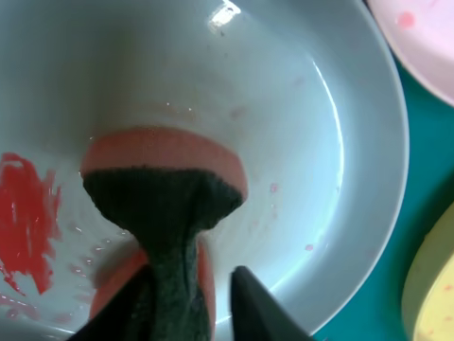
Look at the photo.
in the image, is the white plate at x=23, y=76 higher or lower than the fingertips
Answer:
higher
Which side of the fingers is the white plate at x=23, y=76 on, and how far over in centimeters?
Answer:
5.3 cm left
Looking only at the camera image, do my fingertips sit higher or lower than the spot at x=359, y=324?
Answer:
higher
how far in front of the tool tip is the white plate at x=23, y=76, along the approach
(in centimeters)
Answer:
2.8 cm
